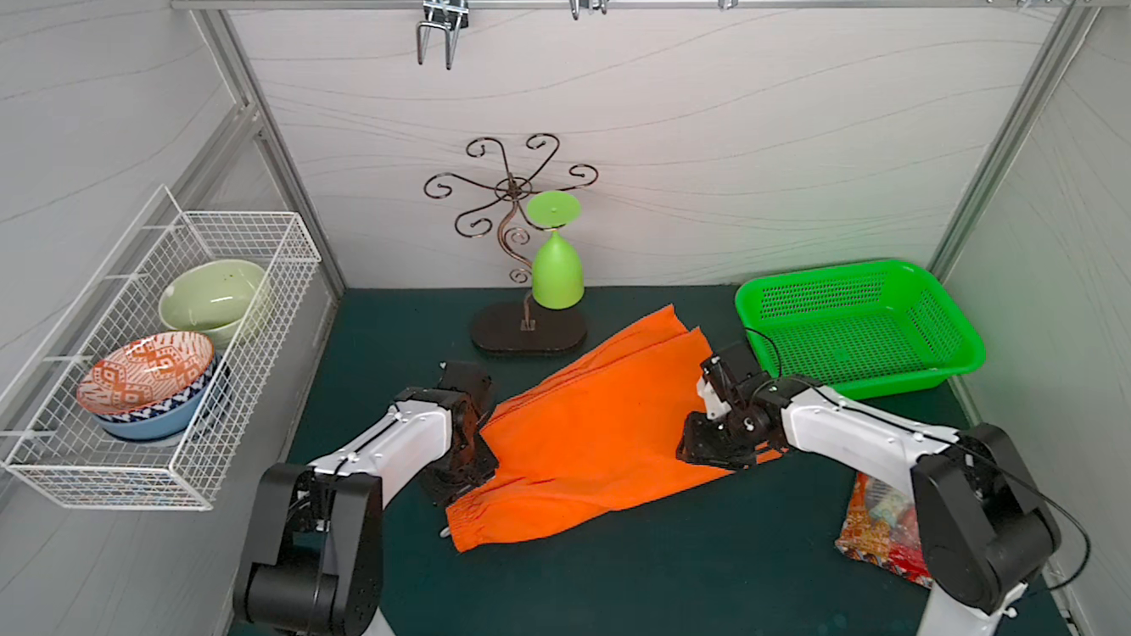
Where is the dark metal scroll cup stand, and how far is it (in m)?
(529, 327), 1.150 m
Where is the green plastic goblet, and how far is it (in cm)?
(558, 281), 94.0 cm
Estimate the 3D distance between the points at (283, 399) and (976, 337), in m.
1.185
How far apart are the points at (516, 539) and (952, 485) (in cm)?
58.2
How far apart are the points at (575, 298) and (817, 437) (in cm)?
46.2
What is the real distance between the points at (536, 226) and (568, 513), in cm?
41.4
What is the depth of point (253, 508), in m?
0.483
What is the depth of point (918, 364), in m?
1.114
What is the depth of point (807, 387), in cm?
68.9
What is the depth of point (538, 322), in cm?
115.9
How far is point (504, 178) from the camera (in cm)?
93.5
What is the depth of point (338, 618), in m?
0.463
